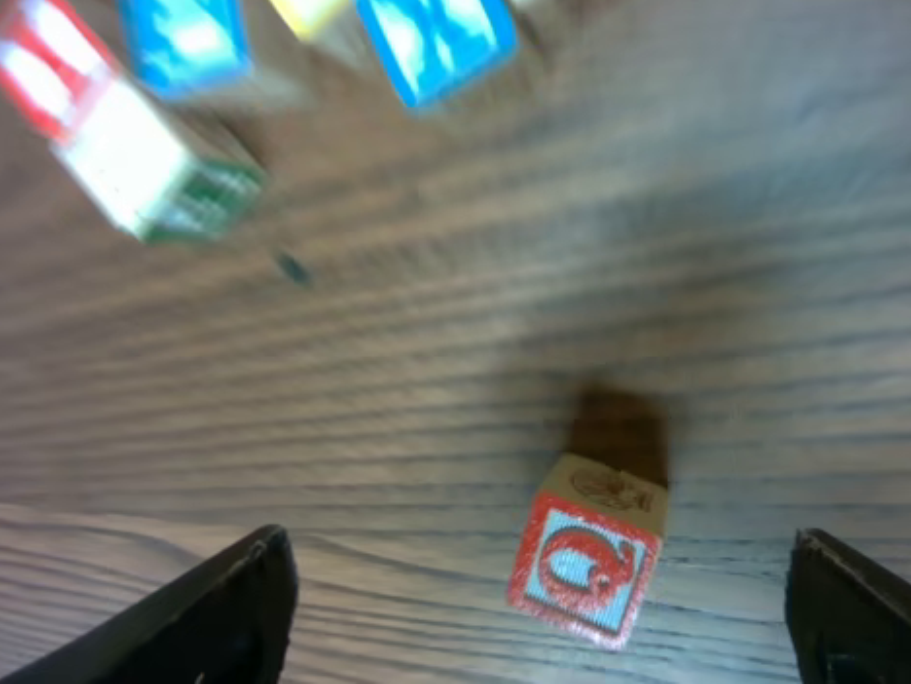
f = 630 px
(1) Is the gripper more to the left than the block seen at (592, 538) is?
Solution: Yes
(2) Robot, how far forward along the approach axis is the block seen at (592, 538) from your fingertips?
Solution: The forward distance from the fingertips along the gripper's pointing direction to the block seen at (592, 538) is 1.4 inches.
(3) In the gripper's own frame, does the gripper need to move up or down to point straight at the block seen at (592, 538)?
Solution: To aim directly at the block seen at (592, 538), the end effector must shift, in its own frame, down.
